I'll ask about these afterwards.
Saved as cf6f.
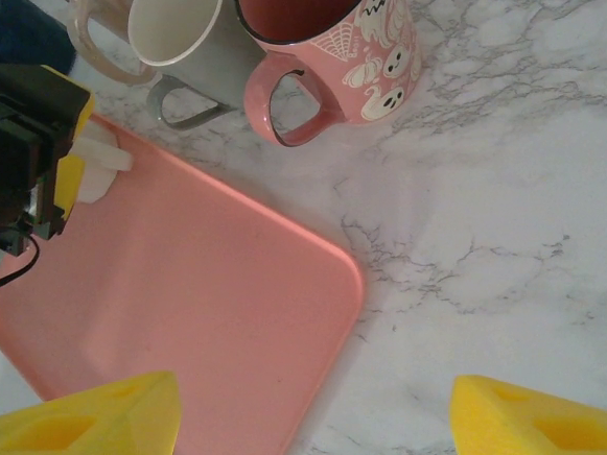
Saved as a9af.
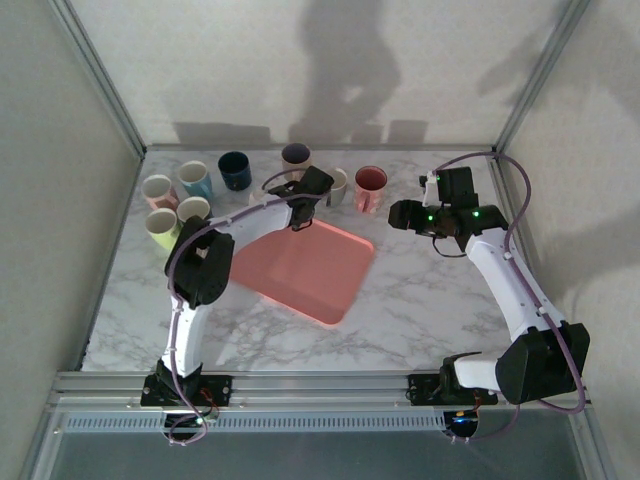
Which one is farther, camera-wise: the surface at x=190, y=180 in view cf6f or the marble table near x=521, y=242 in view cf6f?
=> surface at x=190, y=180 in view cf6f
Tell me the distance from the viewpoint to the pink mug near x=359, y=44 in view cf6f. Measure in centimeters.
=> 21.8
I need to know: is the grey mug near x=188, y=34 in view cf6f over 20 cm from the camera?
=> yes
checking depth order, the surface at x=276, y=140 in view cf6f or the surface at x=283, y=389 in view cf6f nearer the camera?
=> surface at x=276, y=140 in view cf6f
